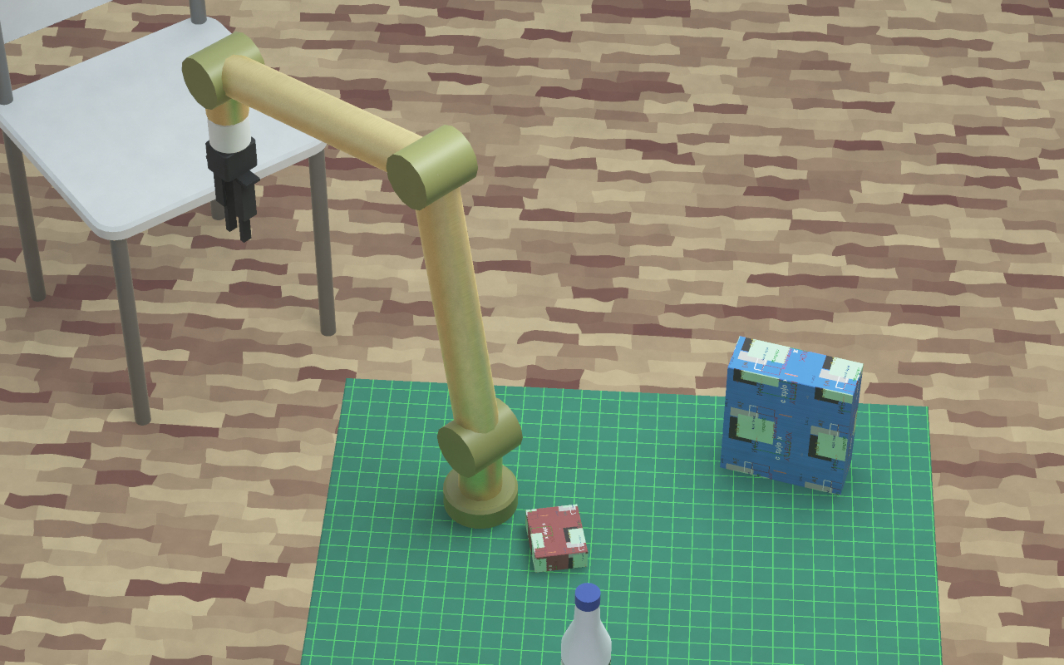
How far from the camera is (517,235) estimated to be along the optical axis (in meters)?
5.036

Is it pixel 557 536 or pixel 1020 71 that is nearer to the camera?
pixel 557 536

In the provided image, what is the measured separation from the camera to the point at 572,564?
3.497 meters

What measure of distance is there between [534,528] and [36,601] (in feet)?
3.988

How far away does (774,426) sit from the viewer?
3.545 meters

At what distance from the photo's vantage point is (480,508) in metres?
3.530

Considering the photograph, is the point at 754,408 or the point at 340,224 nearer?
the point at 754,408

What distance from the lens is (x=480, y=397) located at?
3425 millimetres

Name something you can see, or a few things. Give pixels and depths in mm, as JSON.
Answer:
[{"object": "box", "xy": [556, 538], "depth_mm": 3500}]

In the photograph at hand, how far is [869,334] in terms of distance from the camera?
15.919 ft

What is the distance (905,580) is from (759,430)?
0.896 ft

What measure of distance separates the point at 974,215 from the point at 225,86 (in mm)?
2006

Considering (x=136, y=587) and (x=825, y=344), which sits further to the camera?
(x=825, y=344)

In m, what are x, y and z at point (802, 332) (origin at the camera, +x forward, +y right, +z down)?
(4.854, 0.485, 0.001)

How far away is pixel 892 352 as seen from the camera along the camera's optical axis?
4.819m

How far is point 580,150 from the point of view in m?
5.210

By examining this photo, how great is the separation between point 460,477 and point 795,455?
1.456 feet

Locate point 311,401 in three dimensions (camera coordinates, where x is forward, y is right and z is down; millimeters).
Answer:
(4727, -385, 121)
